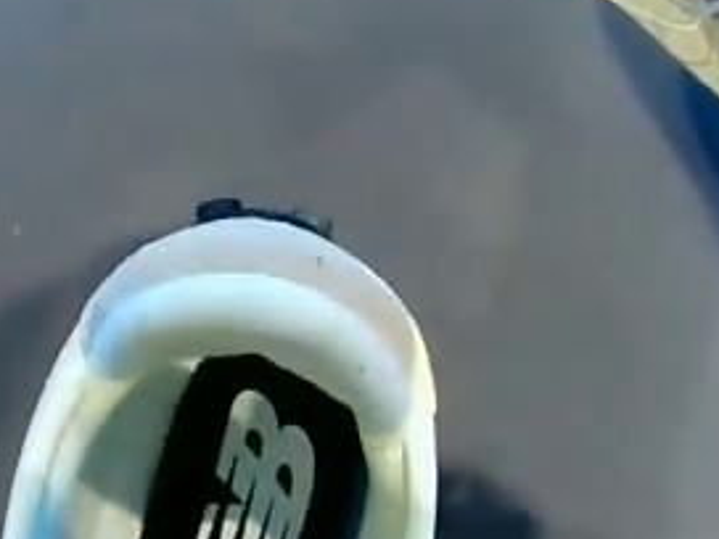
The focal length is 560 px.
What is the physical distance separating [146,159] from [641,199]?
0.212 metres

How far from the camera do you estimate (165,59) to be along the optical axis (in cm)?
19.4

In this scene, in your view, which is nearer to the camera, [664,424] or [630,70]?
[664,424]

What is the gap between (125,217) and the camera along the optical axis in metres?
0.178

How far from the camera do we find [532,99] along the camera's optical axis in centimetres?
23.2

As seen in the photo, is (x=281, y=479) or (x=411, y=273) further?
(x=411, y=273)

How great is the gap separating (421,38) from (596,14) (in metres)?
0.115

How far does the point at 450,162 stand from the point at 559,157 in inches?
2.13

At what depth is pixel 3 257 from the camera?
164 millimetres

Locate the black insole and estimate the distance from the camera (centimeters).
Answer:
(247, 476), 13.2 centimeters

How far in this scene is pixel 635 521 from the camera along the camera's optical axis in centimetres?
20.9

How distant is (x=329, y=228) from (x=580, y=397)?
11.9cm

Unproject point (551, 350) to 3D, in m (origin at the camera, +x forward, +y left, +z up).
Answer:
(0.210, -0.076, -0.028)

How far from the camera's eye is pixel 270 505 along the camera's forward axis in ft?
0.431

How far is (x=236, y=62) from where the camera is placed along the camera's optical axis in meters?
0.201

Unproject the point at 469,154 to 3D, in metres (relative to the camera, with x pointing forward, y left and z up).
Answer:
(0.217, -0.044, 0.046)

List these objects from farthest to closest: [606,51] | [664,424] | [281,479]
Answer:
1. [606,51]
2. [664,424]
3. [281,479]

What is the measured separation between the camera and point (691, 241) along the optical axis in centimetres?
24.5
